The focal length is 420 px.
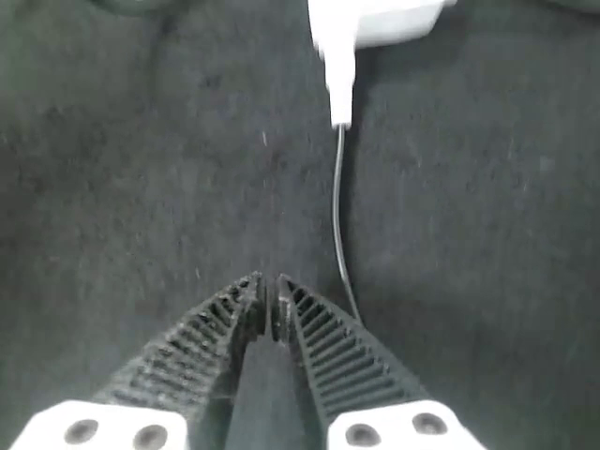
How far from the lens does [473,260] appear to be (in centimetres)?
14.2

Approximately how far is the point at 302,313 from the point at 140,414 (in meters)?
0.049

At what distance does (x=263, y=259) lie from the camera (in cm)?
14.8

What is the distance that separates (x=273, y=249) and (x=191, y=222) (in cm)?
3.1

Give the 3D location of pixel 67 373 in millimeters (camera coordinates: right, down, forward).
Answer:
(-76, 52, 144)

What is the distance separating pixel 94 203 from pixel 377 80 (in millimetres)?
114

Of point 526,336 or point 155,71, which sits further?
point 155,71

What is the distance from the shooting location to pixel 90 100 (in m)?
0.165

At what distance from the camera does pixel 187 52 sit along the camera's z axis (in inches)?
6.57

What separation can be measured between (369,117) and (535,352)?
0.095 metres

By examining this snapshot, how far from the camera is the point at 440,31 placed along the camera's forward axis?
0.161m

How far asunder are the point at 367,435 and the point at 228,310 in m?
0.049

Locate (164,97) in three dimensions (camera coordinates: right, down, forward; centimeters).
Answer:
(-5.0, -4.7, 16.3)

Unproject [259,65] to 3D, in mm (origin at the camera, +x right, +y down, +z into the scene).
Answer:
(-14, -59, 164)

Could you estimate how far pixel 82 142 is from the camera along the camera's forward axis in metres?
0.163

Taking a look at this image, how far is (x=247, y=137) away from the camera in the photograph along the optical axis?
0.158 meters

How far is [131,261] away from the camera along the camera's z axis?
15.1cm

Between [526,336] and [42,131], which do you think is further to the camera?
[42,131]

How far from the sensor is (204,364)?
3.53 inches

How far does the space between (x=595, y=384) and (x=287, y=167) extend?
12.1 cm
